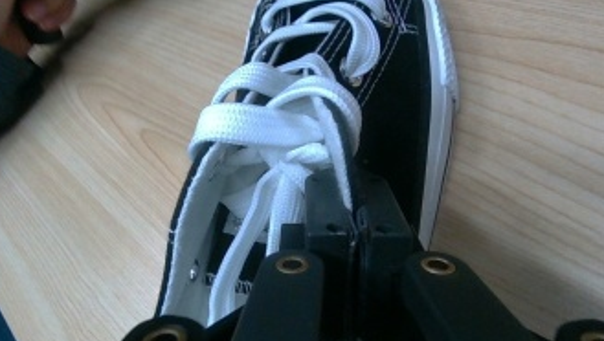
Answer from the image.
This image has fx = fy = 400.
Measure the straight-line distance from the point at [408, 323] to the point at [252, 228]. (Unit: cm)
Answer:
5.7 cm
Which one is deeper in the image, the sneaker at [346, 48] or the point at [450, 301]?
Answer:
The sneaker at [346, 48]
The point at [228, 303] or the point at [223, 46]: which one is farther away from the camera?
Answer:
The point at [223, 46]
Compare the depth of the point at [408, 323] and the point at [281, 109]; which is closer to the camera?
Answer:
The point at [408, 323]
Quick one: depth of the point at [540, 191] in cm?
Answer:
14.5 cm
